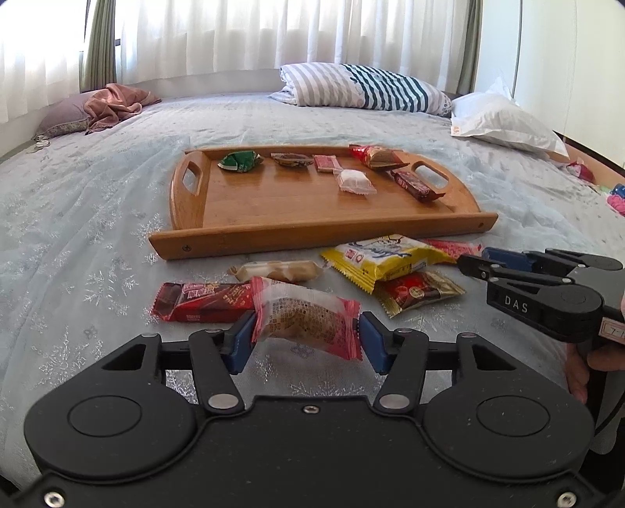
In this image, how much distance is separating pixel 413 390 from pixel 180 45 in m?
1.813

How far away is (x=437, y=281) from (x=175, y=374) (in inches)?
7.56

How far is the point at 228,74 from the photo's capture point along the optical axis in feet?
4.590

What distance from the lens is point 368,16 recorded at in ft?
4.285

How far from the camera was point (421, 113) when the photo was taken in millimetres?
1214

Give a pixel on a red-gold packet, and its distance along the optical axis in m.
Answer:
[418, 291], 0.198 m

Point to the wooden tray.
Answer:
(313, 235)

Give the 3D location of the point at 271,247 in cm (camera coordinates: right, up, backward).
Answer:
(-3.4, -0.1, -24.6)

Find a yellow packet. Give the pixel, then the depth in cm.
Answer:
(387, 254), 21.1 cm

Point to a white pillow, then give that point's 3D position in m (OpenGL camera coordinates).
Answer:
[504,121], at (0.714, 0.462, -0.837)

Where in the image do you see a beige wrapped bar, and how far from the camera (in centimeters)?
(277,270), 20.0 centimeters

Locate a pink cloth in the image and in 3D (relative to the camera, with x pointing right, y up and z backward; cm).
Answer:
(113, 104), at (-76.8, 55.1, -83.8)

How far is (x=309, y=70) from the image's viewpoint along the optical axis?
115.6 cm

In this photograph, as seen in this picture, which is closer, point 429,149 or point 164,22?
point 429,149

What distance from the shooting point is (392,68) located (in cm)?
151.4

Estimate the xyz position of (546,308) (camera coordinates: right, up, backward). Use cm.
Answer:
(13.2, -3.5, -12.2)

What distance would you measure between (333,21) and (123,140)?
4.520 ft

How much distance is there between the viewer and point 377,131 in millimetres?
768

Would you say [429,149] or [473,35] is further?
[473,35]

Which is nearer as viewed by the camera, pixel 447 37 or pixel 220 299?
pixel 220 299

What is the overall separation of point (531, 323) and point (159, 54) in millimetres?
1864

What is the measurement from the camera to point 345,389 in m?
0.144

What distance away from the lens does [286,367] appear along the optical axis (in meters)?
0.154
